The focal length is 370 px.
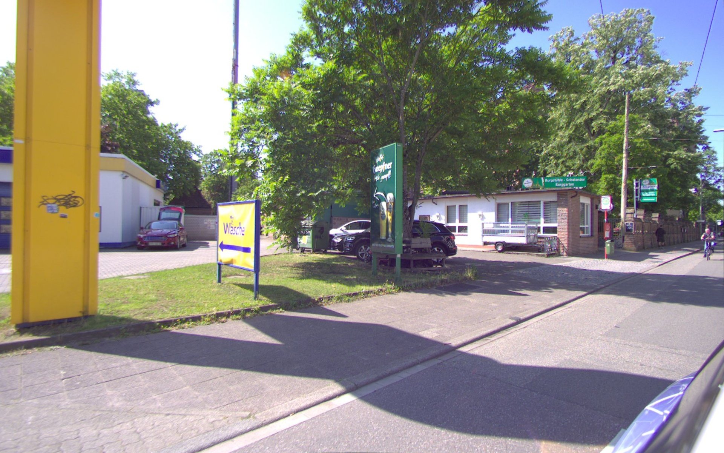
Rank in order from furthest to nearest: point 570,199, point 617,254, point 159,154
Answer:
point 159,154, point 617,254, point 570,199

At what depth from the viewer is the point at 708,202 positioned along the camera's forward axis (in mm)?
64974

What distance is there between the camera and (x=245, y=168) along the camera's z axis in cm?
969

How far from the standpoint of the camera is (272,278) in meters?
8.52

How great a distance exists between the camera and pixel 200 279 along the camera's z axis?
820cm

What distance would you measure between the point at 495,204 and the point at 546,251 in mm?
4306

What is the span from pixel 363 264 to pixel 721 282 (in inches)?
405

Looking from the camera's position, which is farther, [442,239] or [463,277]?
[442,239]

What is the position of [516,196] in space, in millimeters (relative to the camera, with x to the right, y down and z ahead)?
(9103, -1395, 21442)

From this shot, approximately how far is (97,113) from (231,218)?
2.79 meters

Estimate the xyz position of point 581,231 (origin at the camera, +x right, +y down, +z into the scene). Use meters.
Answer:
(12.23, 0.48, 20.45)

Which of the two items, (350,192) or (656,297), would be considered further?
(350,192)

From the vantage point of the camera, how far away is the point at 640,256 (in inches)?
781

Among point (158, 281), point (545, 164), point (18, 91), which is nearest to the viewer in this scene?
point (18, 91)

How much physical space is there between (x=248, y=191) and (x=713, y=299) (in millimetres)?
10707

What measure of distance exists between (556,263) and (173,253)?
16149 mm

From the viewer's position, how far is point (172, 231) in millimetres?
18410

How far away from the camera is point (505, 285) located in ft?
31.0

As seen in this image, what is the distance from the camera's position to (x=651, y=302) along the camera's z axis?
7.71 m

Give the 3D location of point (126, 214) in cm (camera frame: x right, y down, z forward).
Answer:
(-1194, -37, 1933)

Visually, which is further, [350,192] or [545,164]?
[545,164]

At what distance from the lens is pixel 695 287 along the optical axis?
966 cm

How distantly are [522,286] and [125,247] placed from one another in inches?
744
